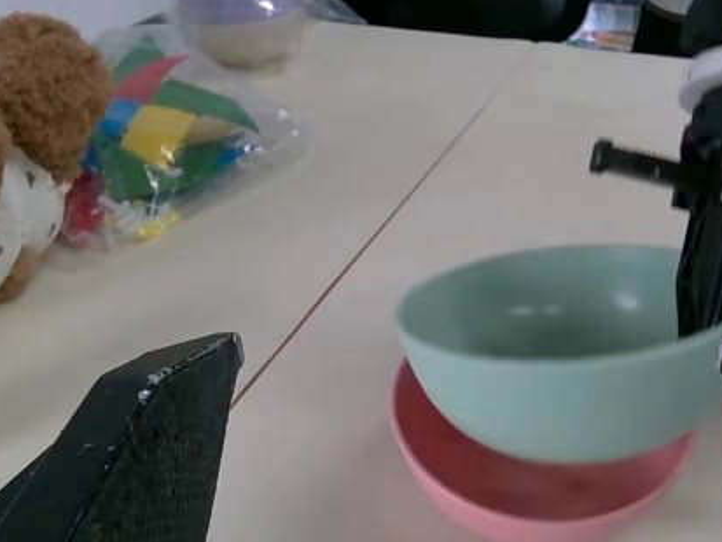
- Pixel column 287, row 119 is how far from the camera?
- 0.54 metres
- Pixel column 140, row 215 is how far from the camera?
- 0.48 metres
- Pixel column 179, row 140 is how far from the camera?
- 0.48 metres
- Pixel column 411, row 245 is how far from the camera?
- 0.45 metres
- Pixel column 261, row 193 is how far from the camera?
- 0.52 metres
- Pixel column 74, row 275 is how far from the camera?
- 0.45 metres
